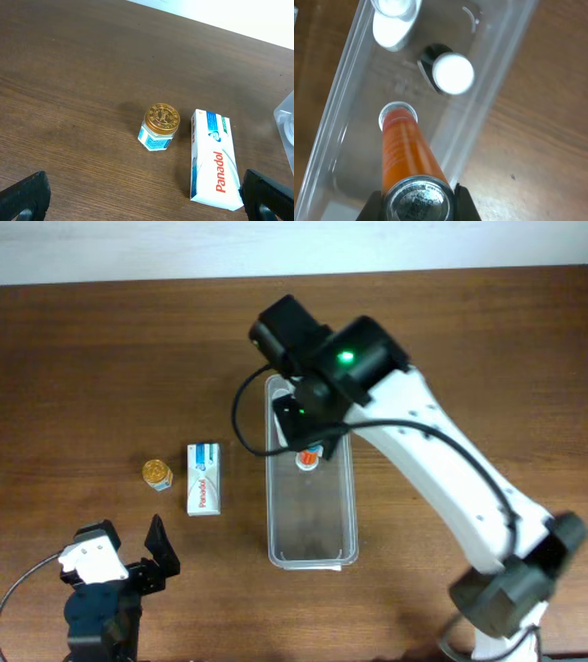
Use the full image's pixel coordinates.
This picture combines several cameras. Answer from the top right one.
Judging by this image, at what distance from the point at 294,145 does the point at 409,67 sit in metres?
0.183

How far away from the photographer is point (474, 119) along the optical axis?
0.327m

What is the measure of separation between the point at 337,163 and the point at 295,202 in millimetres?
85

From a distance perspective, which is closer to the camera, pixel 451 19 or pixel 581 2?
pixel 451 19

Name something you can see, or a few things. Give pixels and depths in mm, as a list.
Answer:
- white bottle (393, 14): 164 mm
- orange tube (404, 149): 112 mm
- white cap (450, 71): 190 mm

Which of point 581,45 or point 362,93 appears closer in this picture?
point 362,93

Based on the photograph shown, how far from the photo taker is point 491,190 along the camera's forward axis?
35.0cm

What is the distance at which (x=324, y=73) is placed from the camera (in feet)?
0.934

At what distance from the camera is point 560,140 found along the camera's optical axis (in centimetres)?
35.2

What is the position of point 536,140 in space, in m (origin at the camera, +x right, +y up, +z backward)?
(0.125, -0.040, -0.346)

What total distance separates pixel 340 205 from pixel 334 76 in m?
0.178

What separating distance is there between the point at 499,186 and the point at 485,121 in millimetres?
94

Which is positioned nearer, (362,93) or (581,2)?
(362,93)

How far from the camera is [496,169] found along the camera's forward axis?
34.5 centimetres

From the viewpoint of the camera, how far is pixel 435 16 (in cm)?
29.4

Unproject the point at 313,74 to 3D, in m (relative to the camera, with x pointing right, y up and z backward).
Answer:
(-0.157, 0.045, -0.282)

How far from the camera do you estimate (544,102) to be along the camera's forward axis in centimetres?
33.7

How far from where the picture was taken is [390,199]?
8.4cm
